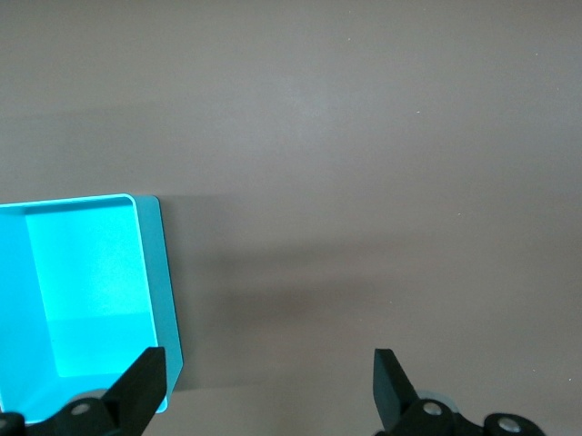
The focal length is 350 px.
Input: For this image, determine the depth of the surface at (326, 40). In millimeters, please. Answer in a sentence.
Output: Measured from the camera, the surface at (326, 40) is 523mm away.
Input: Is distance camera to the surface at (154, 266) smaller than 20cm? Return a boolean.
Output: False
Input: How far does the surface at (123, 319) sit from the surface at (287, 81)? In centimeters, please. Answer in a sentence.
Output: The segment joining the surface at (287, 81) and the surface at (123, 319) has a length of 48cm.
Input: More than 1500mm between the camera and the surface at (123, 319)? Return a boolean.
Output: False
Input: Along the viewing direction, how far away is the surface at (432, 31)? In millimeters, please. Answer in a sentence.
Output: The surface at (432, 31) is at a depth of 519mm.
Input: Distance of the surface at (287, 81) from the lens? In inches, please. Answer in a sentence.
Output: In camera coordinates, the surface at (287, 81) has a depth of 21in.
